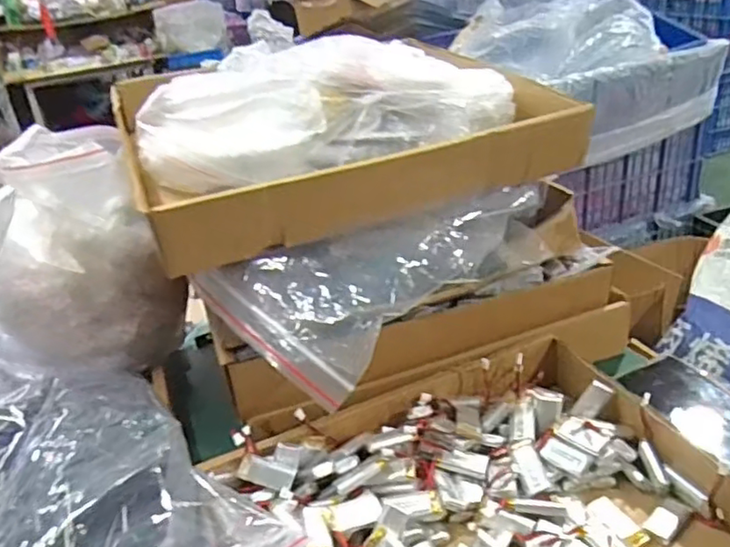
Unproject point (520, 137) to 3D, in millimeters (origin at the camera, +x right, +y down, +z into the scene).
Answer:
(129, -113, 508)

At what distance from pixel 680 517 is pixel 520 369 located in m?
0.164

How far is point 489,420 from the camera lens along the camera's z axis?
512 mm

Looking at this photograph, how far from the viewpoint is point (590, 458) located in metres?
0.467

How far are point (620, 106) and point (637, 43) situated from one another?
151 mm

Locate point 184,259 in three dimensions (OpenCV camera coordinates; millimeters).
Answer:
(-133, -10, 453)

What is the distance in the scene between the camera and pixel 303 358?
43.0cm

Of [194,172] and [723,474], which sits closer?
[723,474]

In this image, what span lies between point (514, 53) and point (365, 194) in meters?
1.186

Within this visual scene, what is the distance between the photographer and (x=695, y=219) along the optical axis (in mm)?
1647

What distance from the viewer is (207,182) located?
21.24 inches

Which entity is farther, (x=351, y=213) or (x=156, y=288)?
(x=156, y=288)

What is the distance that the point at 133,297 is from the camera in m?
0.564

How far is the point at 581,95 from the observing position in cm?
135.4

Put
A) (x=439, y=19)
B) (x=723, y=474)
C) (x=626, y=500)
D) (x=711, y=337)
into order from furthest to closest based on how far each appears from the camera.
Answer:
(x=439, y=19) → (x=711, y=337) → (x=626, y=500) → (x=723, y=474)

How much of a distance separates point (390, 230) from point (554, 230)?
0.164m

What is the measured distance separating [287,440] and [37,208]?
0.322 m

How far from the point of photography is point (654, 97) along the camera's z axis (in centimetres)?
144.6

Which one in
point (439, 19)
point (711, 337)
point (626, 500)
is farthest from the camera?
point (439, 19)

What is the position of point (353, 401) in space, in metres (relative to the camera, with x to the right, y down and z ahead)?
(-0.010, 0.109, 0.525)

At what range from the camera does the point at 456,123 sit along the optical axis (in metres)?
0.520

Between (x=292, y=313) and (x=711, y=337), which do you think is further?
(x=711, y=337)

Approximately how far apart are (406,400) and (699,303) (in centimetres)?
83.0
